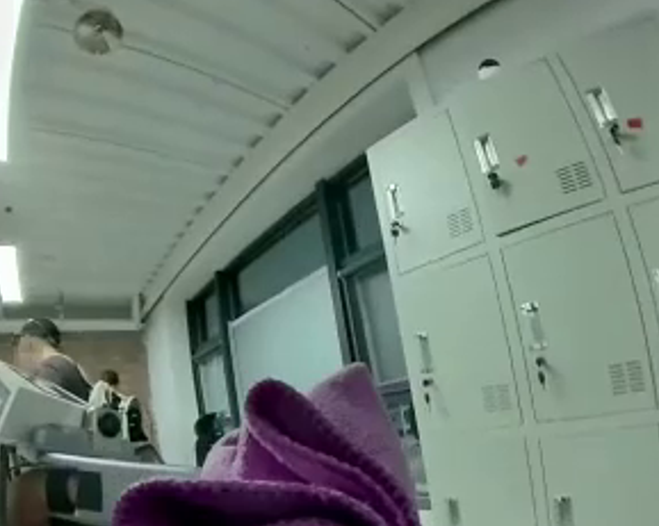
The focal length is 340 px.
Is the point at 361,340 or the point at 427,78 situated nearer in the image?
the point at 427,78

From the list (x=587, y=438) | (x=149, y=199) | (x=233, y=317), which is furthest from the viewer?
(x=233, y=317)

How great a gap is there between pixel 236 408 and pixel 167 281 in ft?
5.54

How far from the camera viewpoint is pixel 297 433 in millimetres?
87

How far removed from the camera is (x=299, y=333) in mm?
2668

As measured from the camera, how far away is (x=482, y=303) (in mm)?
785

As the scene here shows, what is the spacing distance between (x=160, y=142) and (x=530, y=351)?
2.57m

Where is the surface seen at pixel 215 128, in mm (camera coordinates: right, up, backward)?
(-771, 925, -2399)

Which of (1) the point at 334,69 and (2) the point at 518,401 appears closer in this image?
(2) the point at 518,401

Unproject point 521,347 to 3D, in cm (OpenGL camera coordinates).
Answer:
(43.5, -17.6, -69.2)

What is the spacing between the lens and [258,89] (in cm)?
217.7

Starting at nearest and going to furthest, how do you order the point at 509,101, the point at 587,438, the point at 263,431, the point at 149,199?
the point at 263,431 < the point at 587,438 < the point at 509,101 < the point at 149,199

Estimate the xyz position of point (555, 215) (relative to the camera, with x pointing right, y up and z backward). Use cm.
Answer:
(49.7, 13.4, -69.7)

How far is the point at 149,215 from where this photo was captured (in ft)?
10.23

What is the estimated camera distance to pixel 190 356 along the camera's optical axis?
4130 millimetres

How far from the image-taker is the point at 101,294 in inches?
171.11

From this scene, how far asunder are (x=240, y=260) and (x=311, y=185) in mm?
1304

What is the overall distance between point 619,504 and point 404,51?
2.10 m

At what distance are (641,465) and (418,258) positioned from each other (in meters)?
0.75

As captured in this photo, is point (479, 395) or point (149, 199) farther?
point (149, 199)

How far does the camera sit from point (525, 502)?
0.58m

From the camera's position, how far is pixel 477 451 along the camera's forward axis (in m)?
0.70

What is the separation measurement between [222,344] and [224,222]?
1.27 metres
